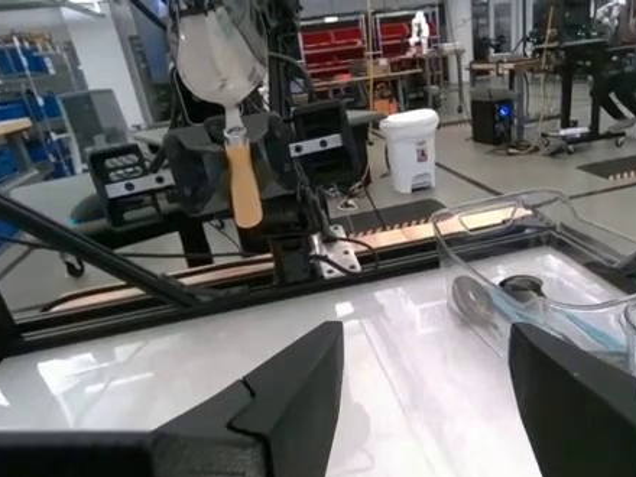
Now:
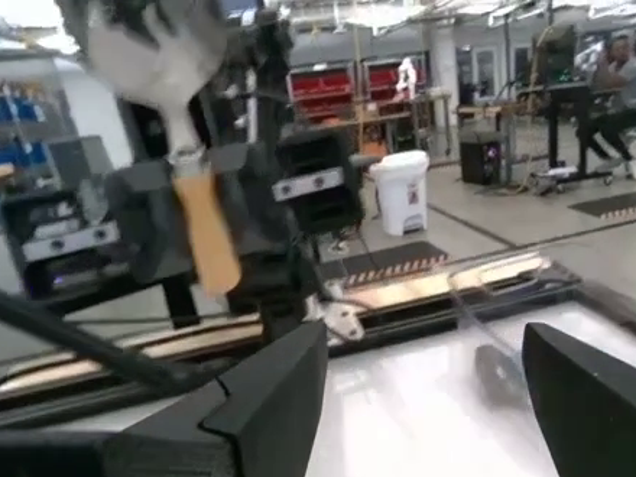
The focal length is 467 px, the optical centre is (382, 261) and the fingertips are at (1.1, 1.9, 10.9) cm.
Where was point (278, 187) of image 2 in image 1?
[292, 146]
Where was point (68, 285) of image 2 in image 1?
[134, 217]
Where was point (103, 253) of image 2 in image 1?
[161, 194]
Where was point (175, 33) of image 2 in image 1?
[229, 41]
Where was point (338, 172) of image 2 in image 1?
[339, 137]
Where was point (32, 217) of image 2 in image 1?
[107, 164]
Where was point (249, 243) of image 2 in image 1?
[270, 190]
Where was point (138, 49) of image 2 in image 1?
[207, 61]
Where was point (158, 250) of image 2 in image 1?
[205, 194]
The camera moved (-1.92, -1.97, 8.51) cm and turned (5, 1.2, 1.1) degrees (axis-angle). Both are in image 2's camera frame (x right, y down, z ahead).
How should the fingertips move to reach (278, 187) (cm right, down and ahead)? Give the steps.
Match in image 1: (292, 146)
Lens distortion: small
With the camera's turn undone = (292, 146) rotated by (-5, -1.2, -1.1) degrees = (282, 190)
Parallax in x = 282 - 278 = 4 px, too small to triangulate
Depth ≈ 27.2 cm
Right of the camera = (x - centre x) × depth / focal length = (278 - 382) × 27.2 / 467 = -6.1 cm
Down from the camera = (y - centre y) × depth / focal length = (187 - 261) × 27.2 / 467 = -4.3 cm
Offset = (right, down, depth) - fingertips = (-6.1, -4.3, 27.2) - (1.1, 1.9, 10.9) = (-7.2, -6.2, 16.3) cm
Is that point where the fingertips would close? no
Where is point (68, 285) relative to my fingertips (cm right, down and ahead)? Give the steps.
Match in image 1: (134, 217)
Lens distortion: small
With the camera's turn undone = (134, 217) rotated by (-5, -1.2, -1.1) degrees = (122, 263)
Parallax in x = 122 - 68 = 54 px
Pixels from centre = 122 - 382 = -260 px
Depth = (focal length × move right - pixels from centre × move ahead) / parallax = (467 × (-1.92) - (-260) × 8.51) / 54 = (-896.64 - (-2212.6)) / 54 = 1315.96 / 54 = 24.4 cm
Right of the camera ≈ -16.6 cm
Down from the camera ≈ 1.3 cm
Offset = (right, down, depth) - fingertips = (-16.6, 1.3, 24.4) - (1.1, 1.9, 10.9) = (-17.7, -0.6, 13.5) cm
Is that point where the fingertips would close? no
